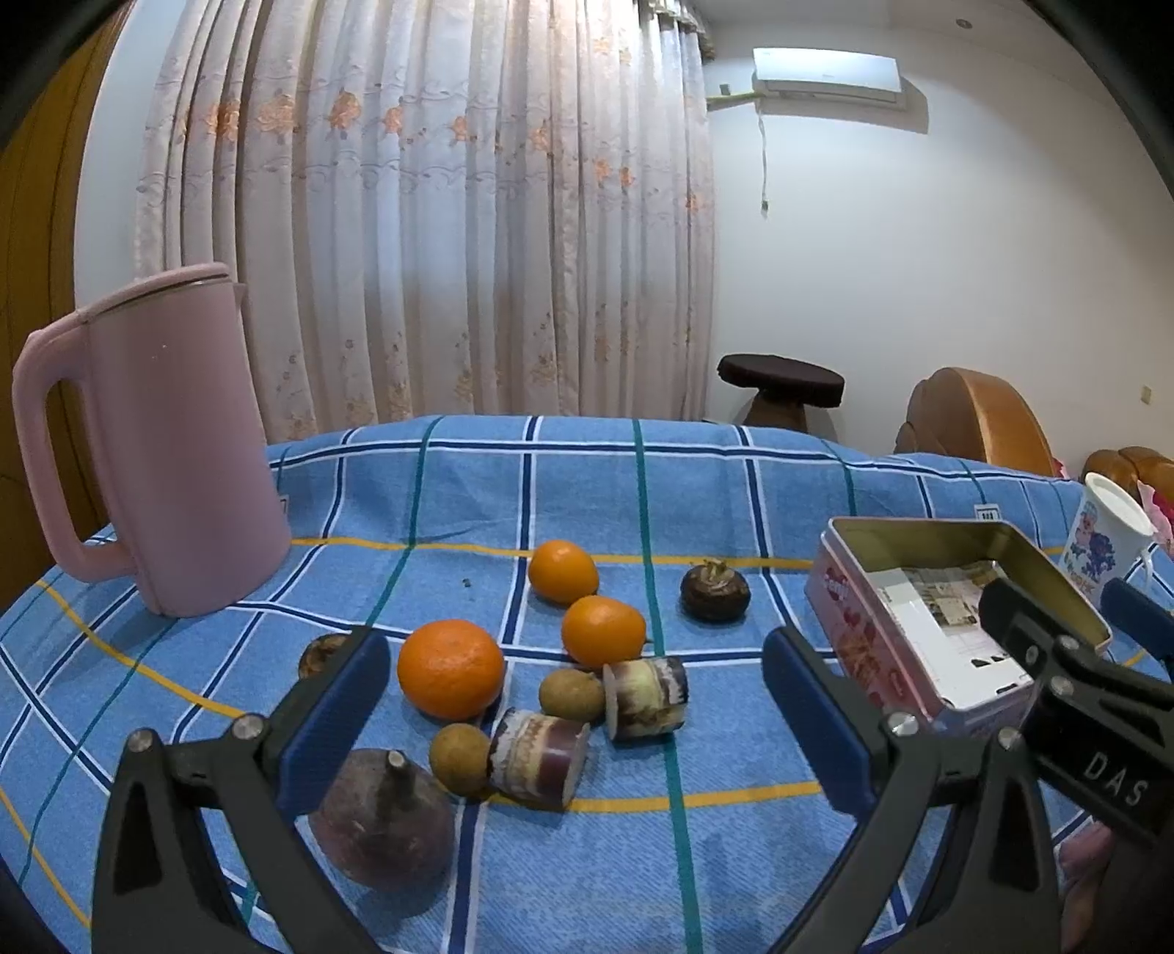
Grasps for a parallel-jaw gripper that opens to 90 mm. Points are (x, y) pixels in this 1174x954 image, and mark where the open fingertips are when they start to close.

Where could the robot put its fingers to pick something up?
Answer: [[380, 699], [528, 666]]

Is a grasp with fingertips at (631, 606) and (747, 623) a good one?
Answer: No

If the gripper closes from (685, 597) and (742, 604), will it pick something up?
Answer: No

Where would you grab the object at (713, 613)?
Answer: [[663, 594], [762, 605]]

